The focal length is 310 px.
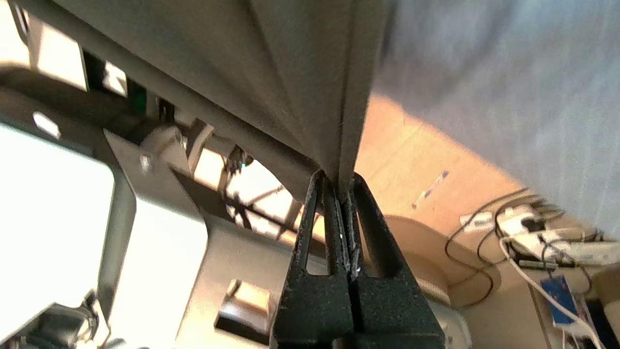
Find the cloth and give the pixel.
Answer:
(301, 72)

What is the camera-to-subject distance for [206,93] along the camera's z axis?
211 millimetres
